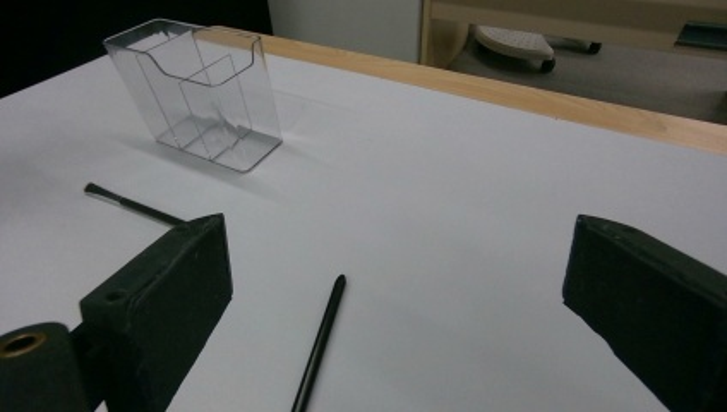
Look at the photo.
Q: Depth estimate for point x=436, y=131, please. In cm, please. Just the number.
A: 36.9
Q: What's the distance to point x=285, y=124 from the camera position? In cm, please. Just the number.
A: 39.1
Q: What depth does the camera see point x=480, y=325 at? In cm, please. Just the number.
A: 22.4
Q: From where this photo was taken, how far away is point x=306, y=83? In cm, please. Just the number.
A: 45.3
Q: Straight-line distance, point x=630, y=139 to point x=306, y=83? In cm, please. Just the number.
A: 34.8
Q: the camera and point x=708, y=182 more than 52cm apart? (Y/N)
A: N
